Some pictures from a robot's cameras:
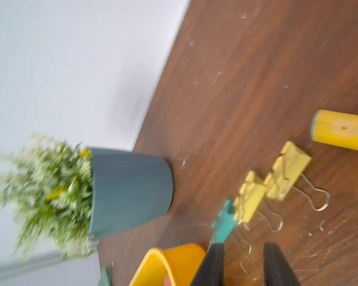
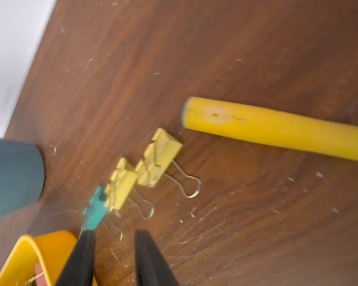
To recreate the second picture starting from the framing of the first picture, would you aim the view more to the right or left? right
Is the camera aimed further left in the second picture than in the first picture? no
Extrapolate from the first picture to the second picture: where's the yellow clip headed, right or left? left
